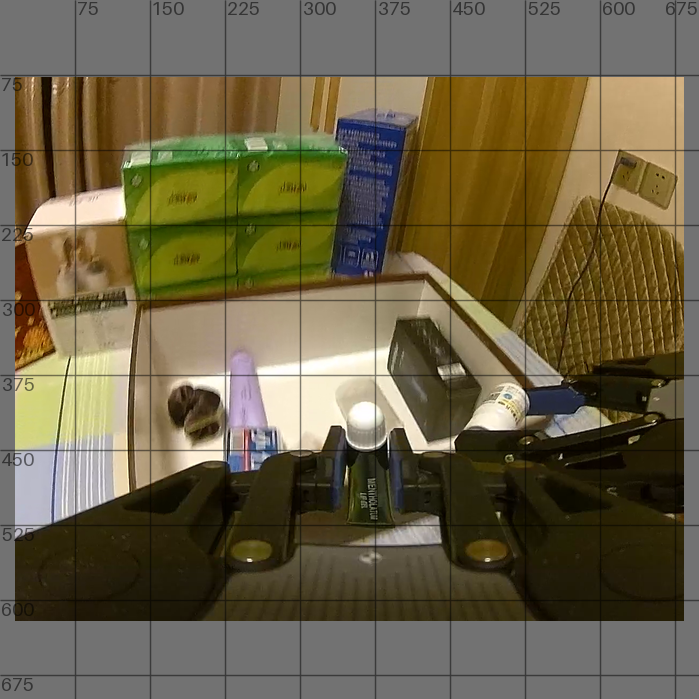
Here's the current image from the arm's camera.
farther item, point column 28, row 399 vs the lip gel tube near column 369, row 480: point column 28, row 399
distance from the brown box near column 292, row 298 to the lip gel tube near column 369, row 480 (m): 0.325
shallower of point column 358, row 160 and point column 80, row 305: point column 80, row 305
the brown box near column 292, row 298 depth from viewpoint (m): 0.431
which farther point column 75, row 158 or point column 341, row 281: point column 75, row 158
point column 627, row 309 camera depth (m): 0.754
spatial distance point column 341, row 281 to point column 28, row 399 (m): 0.420
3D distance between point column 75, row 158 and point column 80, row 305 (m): 0.933
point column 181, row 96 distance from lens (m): 1.018
